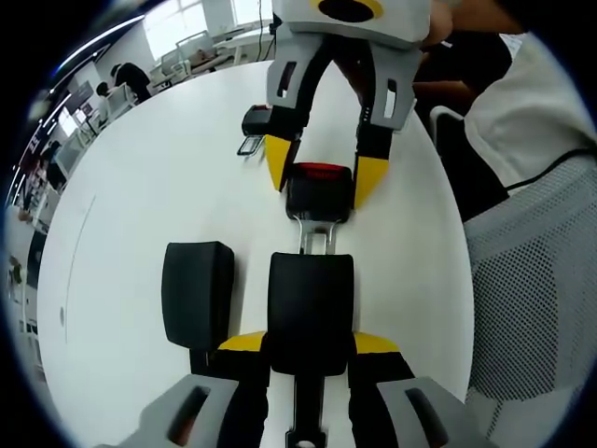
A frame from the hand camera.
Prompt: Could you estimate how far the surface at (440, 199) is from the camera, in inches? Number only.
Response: 6.4

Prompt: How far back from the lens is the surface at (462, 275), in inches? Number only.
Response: 5.2

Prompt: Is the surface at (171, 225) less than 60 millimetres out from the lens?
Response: no

